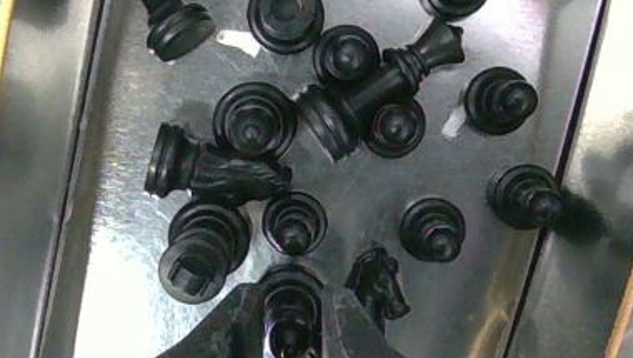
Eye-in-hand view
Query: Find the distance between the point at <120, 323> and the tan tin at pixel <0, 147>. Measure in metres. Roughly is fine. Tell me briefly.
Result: roughly 0.07 m
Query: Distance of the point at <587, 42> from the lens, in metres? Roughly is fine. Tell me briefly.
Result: Maybe 0.17 m.
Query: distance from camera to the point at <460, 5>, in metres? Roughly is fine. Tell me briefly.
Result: It's about 0.16 m away.
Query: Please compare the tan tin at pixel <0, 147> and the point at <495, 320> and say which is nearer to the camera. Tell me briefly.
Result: The tan tin at pixel <0, 147>, I think.
